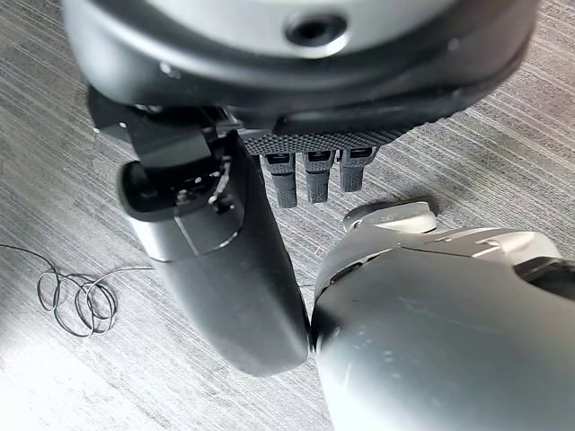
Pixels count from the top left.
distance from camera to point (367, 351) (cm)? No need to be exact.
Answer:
12 cm
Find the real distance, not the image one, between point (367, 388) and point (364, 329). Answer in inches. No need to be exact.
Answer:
1 in
